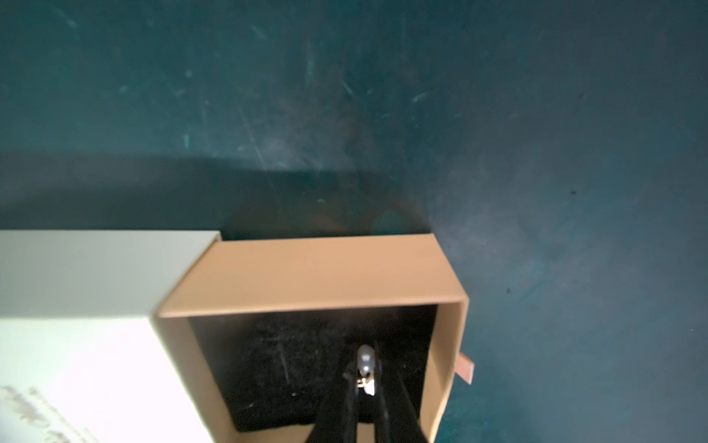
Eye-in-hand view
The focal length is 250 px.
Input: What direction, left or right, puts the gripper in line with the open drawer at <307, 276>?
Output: left
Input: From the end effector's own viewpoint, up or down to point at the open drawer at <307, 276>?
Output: up
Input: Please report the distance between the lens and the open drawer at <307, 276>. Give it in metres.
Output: 0.073 m
